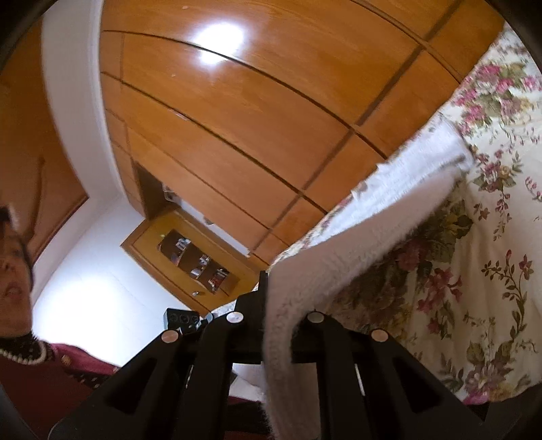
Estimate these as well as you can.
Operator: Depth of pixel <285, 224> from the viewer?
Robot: roughly 1.119 metres
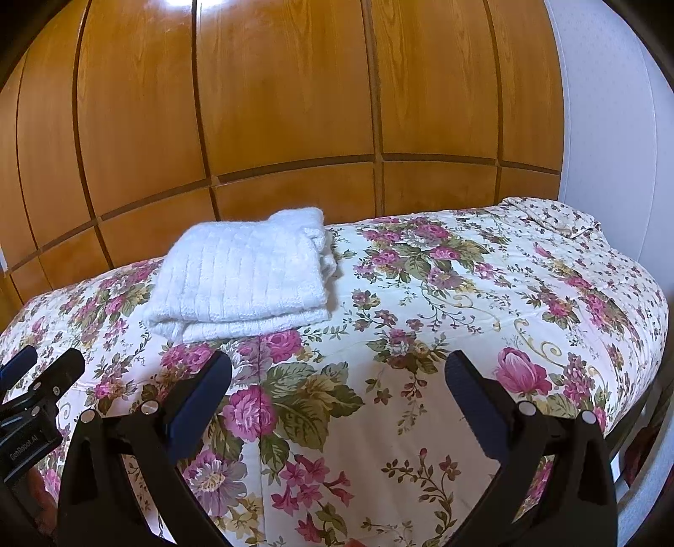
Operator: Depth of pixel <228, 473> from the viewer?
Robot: roughly 0.144 metres
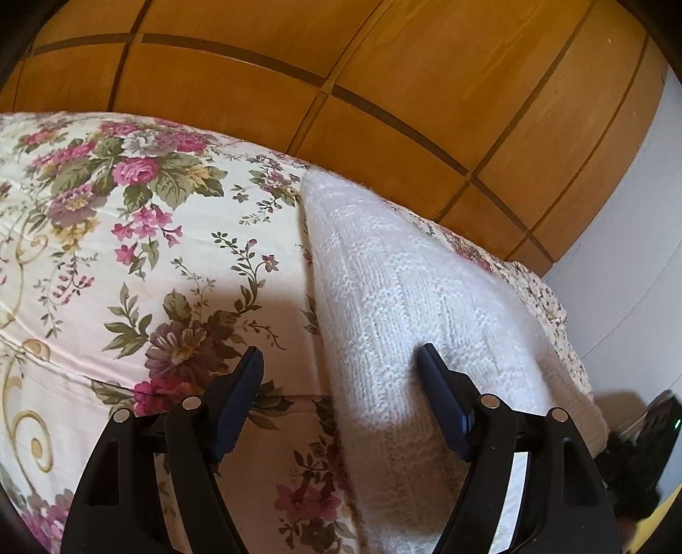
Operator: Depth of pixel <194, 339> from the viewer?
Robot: roughly 0.124 metres
